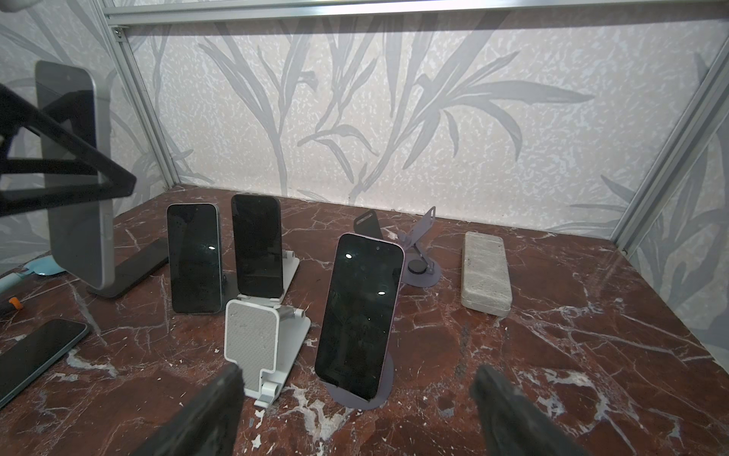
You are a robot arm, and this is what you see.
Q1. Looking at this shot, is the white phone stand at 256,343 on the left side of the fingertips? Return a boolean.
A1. true

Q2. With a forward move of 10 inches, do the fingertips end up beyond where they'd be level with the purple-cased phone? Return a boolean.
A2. true

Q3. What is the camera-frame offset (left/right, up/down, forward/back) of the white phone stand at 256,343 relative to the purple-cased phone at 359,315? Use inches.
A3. left: 4.4 inches; down: 1.4 inches; forward: 0.9 inches

